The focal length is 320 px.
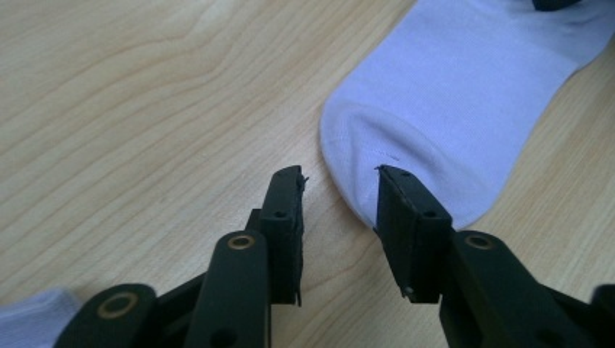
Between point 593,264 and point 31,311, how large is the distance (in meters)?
0.21

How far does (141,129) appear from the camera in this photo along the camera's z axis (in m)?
0.13

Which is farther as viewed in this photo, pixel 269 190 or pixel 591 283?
pixel 591 283

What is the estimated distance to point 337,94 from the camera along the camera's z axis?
0.14 m

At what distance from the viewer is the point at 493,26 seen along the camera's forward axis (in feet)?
0.54

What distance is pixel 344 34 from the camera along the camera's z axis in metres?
0.16

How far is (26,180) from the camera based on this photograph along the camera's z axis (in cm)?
12.1

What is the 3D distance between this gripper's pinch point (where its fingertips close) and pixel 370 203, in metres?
0.02

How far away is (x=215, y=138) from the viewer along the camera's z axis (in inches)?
5.25

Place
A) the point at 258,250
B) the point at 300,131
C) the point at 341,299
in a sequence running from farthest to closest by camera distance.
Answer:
the point at 300,131 > the point at 341,299 > the point at 258,250

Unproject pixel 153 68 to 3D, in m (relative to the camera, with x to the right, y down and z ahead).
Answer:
(-0.071, -0.048, 0.143)

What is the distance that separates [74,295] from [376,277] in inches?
4.23

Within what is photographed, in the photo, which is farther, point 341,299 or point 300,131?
point 300,131

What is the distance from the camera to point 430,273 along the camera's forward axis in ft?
0.25

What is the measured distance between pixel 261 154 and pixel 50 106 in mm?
92

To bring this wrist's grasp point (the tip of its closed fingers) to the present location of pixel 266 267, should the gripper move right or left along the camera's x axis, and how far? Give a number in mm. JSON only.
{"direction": "left", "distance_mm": 18}

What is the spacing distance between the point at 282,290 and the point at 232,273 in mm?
21

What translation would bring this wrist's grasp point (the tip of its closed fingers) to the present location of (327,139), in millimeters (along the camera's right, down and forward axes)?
(-1, -22, 19)

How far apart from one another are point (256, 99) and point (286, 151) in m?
0.03

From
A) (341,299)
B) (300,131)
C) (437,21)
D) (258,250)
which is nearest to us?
(258,250)

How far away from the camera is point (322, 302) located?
0.374ft

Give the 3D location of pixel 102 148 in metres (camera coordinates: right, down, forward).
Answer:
(-0.084, -0.011, 0.128)

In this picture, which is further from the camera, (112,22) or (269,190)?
(112,22)

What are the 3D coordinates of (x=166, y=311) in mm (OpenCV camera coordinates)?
(-28, 27, 63)

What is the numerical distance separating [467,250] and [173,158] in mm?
111

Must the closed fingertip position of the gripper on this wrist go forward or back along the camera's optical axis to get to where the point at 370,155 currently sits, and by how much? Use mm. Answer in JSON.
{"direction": "forward", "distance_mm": 18}

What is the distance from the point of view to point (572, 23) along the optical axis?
0.552ft
